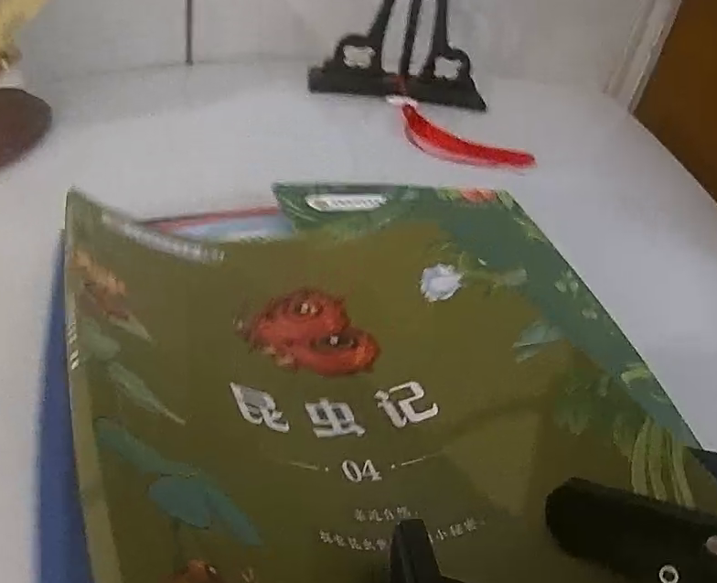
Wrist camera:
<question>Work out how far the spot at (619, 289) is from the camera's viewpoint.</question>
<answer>~13.5 in</answer>
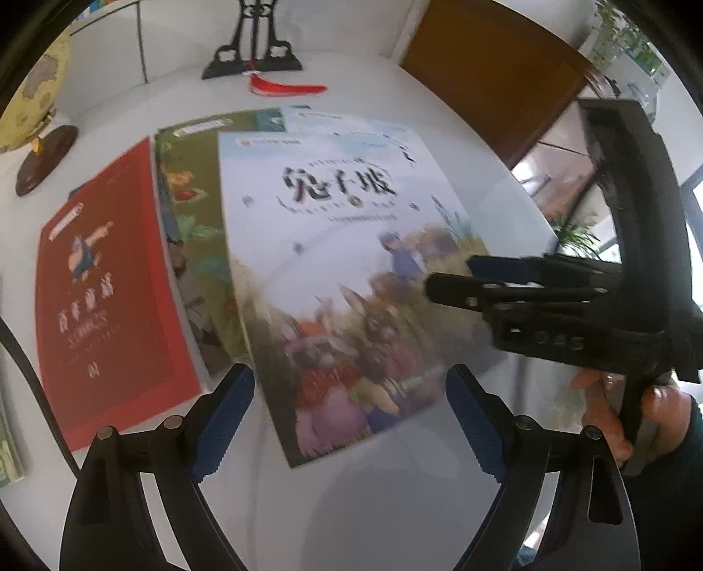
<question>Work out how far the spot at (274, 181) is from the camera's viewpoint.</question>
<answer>~7.2 in</answer>
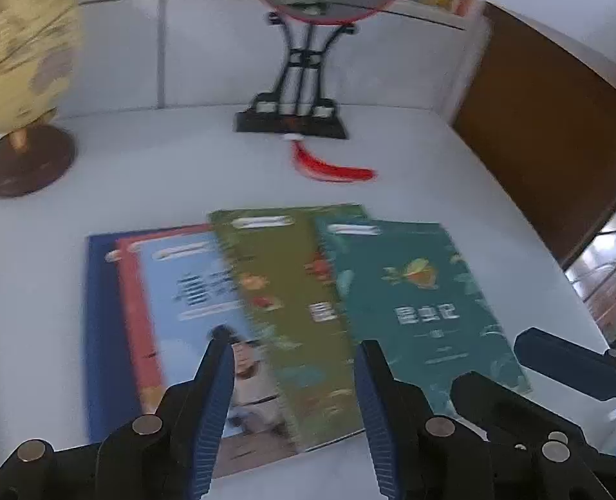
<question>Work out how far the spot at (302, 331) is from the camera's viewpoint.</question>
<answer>~11.8 in</answer>
